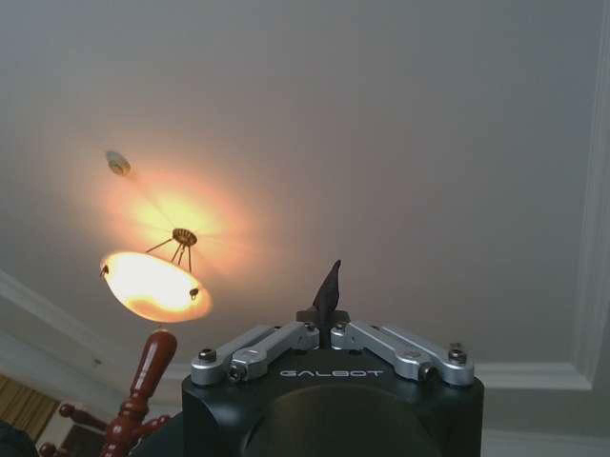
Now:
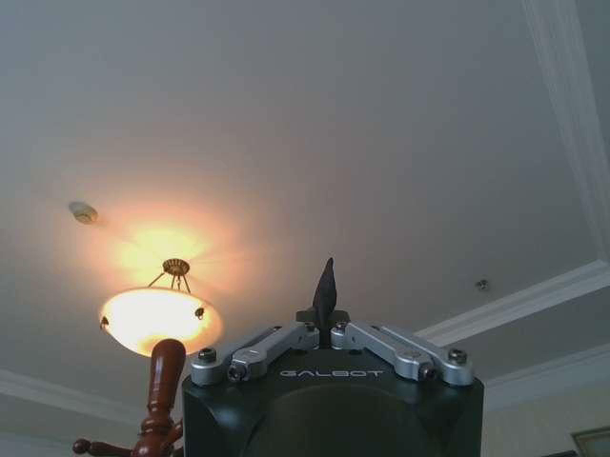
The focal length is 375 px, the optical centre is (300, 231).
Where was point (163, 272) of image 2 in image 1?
[171, 238]
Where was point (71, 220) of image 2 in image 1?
[104, 167]
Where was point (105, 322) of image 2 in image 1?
[106, 270]
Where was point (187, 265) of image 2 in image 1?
[195, 238]
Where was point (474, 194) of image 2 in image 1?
[480, 270]
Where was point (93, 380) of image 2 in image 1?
[72, 301]
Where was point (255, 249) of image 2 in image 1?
[263, 247]
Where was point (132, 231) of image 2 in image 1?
[156, 194]
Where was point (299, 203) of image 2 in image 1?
[318, 223]
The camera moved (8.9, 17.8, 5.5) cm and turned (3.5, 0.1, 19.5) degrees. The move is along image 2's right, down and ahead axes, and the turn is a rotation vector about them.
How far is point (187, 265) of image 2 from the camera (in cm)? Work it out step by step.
In image 1: (195, 238)
Lens distortion: small
With the camera's turn undone = (195, 238) rotated by (-3.5, -0.1, -19.5) degrees = (206, 296)
Parallax in y = 296 - 265 = 31 px
Pixels from centre = 296 - 231 = 65 px
Depth = (focal length * move down - pixels from centre * move ahead) / parallax = (375 * 17.8 - 65 * 5.5) / 31 = (6675 - 357.5) / 31 = 6317.5 / 31 = 203.8 cm
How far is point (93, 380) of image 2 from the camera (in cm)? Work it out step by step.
In image 1: (72, 301)
Lens distortion: small
With the camera's turn undone = (72, 301) rotated by (-3.5, -0.1, -19.5) degrees = (108, 399)
Parallax in y = 399 - 380 = 19 px
Pixels from centre = 399 - 231 = 168 px
Depth = (focal length * move down - pixels from centre * move ahead) / parallax = (375 * 17.8 - 168 * 5.5) / 19 = (6675 - 924) / 19 = 5751 / 19 = 302.7 cm
